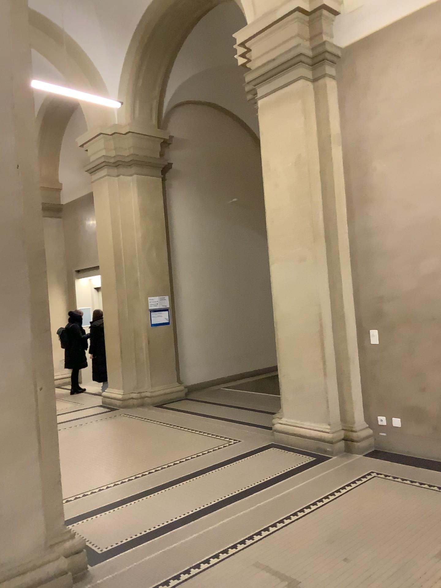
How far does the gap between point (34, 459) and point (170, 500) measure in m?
1.53

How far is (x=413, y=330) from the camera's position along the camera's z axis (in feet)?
15.4

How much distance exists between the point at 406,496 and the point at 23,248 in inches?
132

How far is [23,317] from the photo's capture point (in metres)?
2.90

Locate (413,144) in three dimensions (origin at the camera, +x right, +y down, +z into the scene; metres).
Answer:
(1.85, -1.37, 4.67)

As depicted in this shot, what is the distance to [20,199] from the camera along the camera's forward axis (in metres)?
2.93

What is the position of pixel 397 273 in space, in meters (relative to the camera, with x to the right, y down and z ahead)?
(1.75, -0.14, 4.81)

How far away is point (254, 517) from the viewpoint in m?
3.64

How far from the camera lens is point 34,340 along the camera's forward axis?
9.78 feet

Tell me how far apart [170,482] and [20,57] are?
3.61 m

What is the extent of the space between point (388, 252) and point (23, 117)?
351 cm

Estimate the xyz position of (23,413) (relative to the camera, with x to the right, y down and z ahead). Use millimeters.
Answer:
(-1154, 739, 2867)

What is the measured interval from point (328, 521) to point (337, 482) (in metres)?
0.72

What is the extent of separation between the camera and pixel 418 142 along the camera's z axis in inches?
182

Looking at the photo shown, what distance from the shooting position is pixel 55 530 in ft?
9.84

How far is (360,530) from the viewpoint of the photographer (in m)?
3.32

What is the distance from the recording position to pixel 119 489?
4375mm
